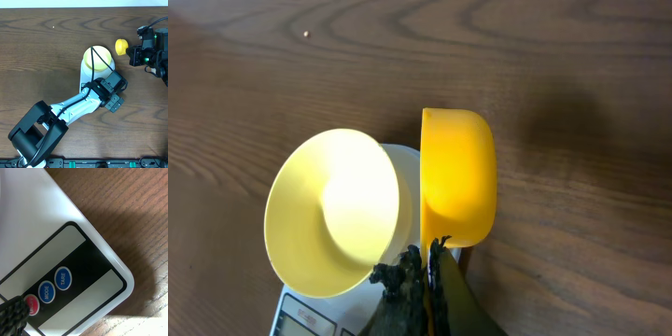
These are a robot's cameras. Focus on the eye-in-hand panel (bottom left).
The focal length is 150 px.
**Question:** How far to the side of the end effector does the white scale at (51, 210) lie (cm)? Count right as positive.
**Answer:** -2.7

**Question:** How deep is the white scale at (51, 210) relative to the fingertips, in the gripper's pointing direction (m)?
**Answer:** 0.018

